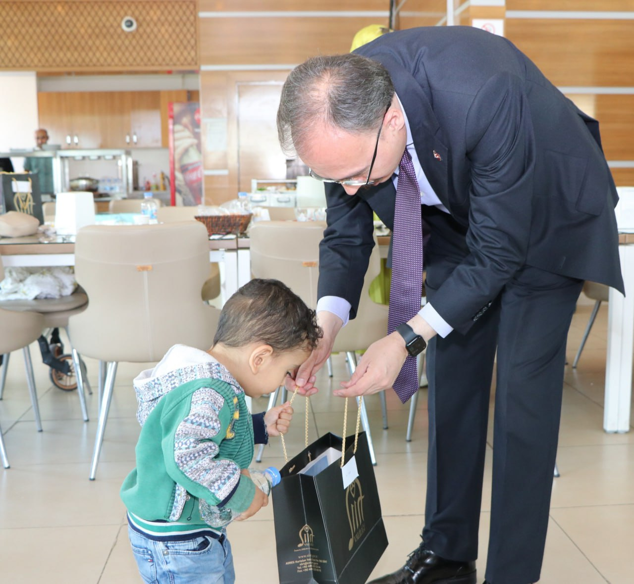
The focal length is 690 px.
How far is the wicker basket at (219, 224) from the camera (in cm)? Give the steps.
Endpoints: (194, 218), (251, 218)
Actual size ≈ 22.1 cm
Size in pixels = 251 - 194 = 57 px
Depth = focal length × actual size / size in pixels = 690 × 22.1 / 57 = 267.5 cm
